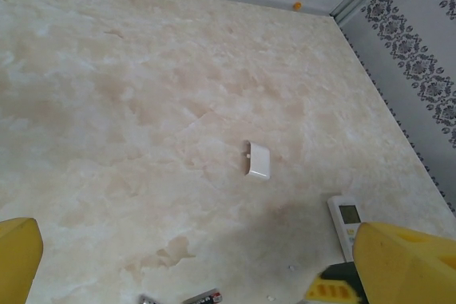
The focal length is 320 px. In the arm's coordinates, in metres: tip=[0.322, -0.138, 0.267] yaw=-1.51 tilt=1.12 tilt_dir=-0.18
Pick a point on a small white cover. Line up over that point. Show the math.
Small white cover: pixel (258, 160)
Going straight down, the gripper lands at: (72, 301)
Offset right in the image: about 0.215 m
Offset up in the image: about 0.187 m
Image right, in the arm's axes = (cos(yaw), sin(yaw)) = (cos(-1.51), sin(-1.51)) = (0.061, -0.998)
Image up, in the arm's axes = (-sin(yaw), cos(yaw)) = (0.998, 0.061)
Move = offset right * image right + offset up * image up = 0.215 * (0.061, -0.998) + 0.187 * (0.998, 0.061) = (0.200, -0.203) m
New position = tip + move = (0.322, -0.138) + (0.200, -0.203) = (0.522, -0.341) m
Length of the move = sqrt(0.200^2 + (-0.203)^2) = 0.285 m
Lined up to begin with (within 0.02 m)? 0.285 >= 0.02, so no
